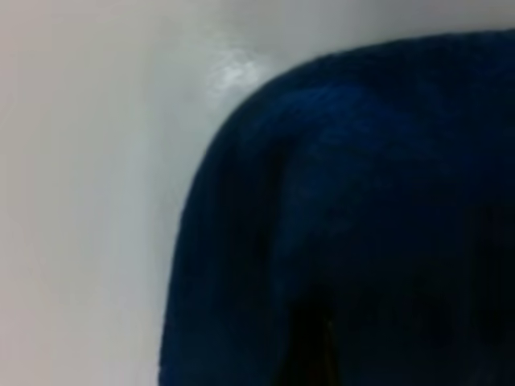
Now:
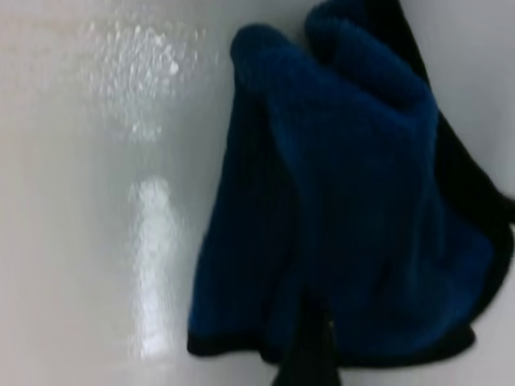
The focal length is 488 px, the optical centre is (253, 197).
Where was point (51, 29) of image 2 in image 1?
out of view
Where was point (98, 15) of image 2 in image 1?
out of view
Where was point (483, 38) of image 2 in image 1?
out of view
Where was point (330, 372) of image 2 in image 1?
on the gripper
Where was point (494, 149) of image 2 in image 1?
out of view
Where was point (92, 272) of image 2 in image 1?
[60, 204]
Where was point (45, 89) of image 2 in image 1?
out of view
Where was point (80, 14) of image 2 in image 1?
out of view
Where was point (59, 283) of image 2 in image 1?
[21, 216]
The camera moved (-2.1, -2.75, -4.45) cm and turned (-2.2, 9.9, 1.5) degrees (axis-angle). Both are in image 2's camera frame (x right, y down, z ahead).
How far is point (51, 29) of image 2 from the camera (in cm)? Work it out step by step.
In image 1: out of view, so can't triangulate
Depth ≈ 14.3 cm
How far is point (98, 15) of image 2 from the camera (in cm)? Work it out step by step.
In image 1: out of view, so can't triangulate
Depth ≈ 14.4 cm
